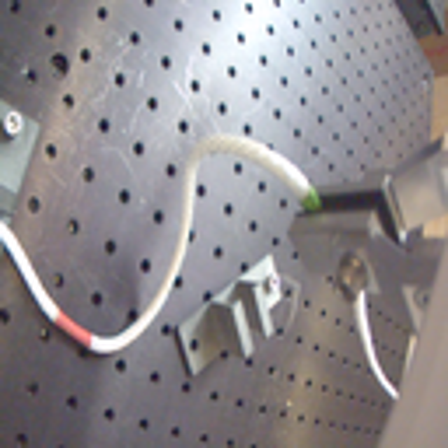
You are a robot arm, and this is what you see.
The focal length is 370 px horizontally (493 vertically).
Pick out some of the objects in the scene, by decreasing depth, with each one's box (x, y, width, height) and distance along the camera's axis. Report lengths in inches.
1. gray metal bracket: [178, 256, 102, 118]; 9.3 in
2. gray metal bracket: [0, 102, 38, 118]; 6.8 in

